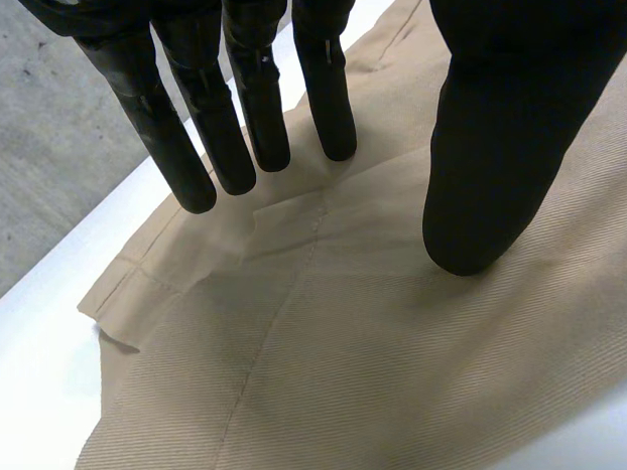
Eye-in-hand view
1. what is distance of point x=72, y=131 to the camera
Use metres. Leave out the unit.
0.48
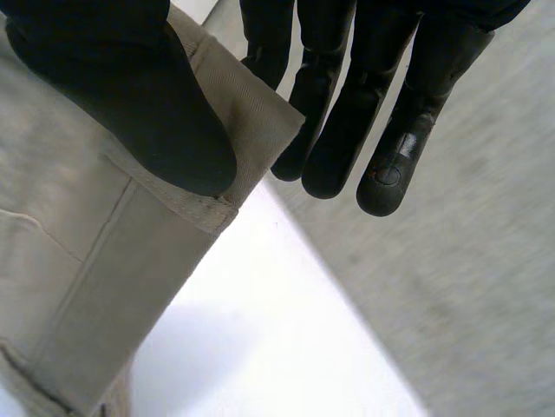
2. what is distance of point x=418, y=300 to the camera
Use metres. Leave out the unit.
0.72
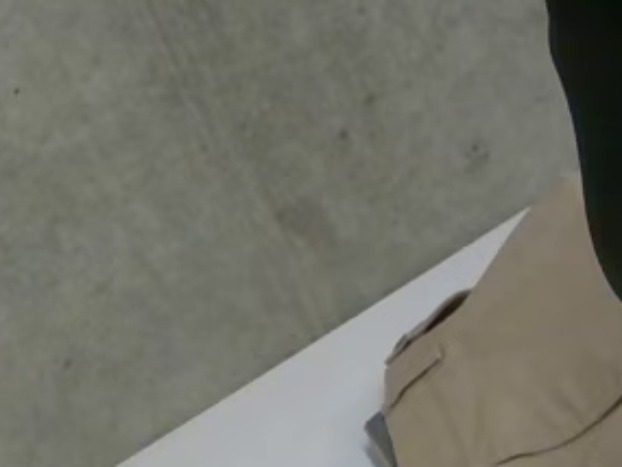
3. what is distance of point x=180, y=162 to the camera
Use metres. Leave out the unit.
0.72
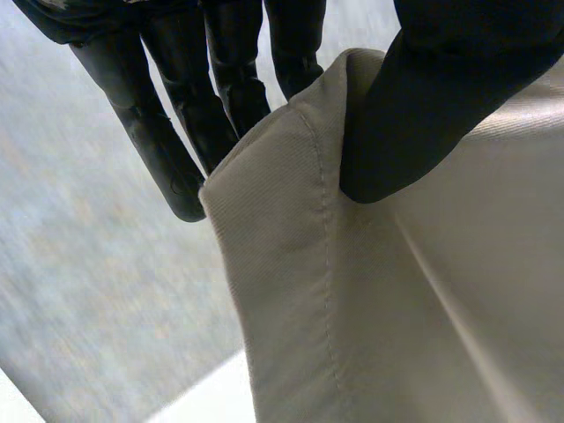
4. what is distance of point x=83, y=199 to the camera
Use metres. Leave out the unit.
0.68
